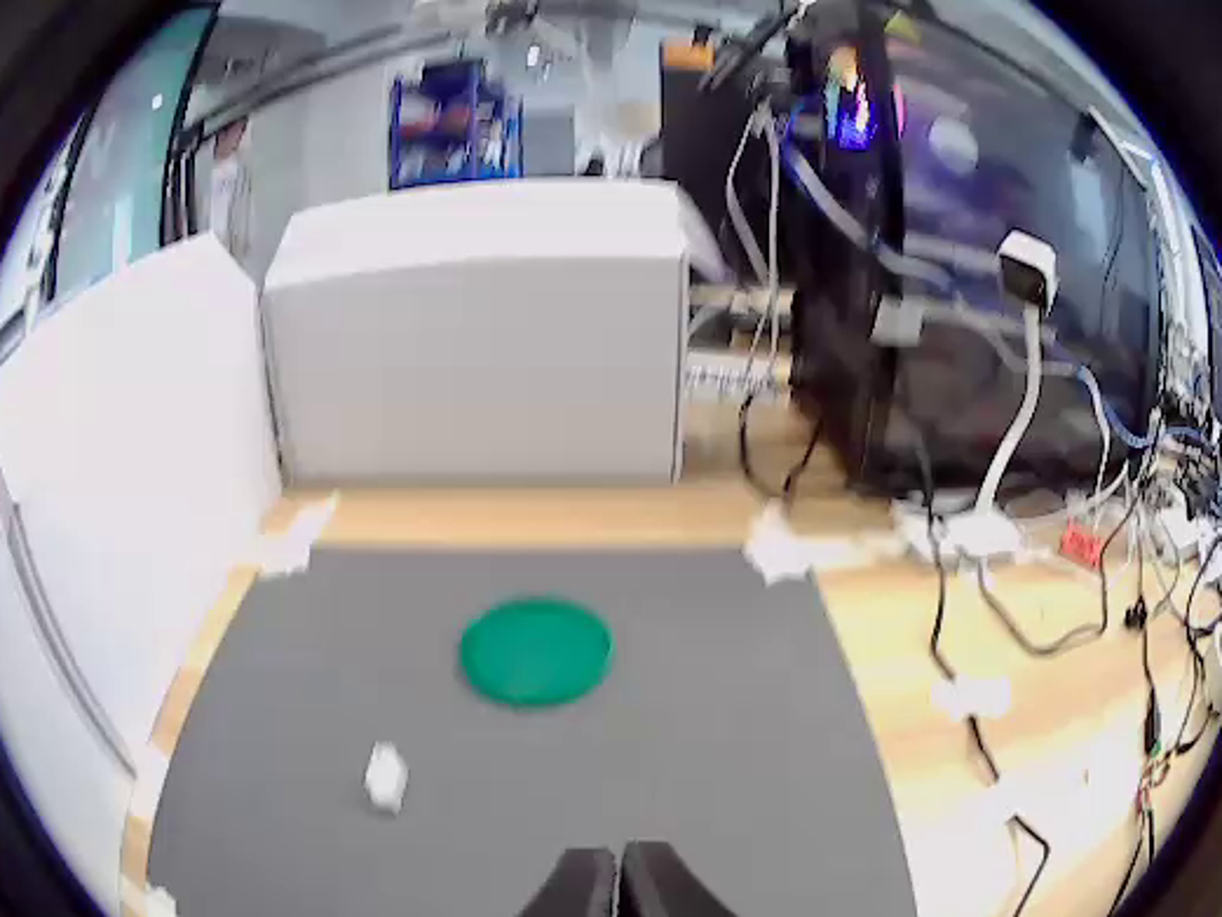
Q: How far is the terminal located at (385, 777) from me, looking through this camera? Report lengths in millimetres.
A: Depth: 258 millimetres.
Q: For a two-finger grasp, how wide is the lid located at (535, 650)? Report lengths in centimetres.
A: Just about 8.6 centimetres.
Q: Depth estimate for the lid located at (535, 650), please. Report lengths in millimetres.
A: Somewhere near 359 millimetres.
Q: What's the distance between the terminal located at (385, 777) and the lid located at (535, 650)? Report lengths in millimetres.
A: Close to 126 millimetres.
